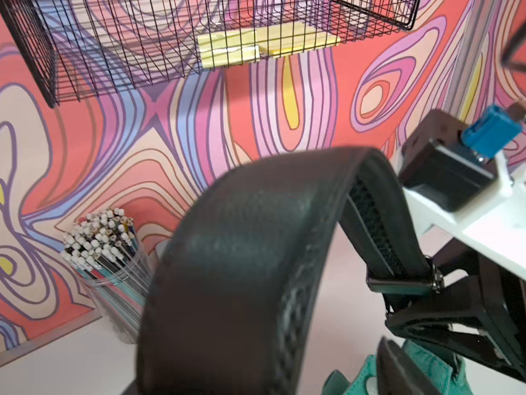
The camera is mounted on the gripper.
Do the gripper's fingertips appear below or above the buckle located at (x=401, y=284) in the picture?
below
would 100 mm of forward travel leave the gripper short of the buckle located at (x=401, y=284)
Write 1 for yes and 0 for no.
0
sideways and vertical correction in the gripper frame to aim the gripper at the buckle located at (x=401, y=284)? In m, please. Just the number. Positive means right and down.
+0.072, +0.042
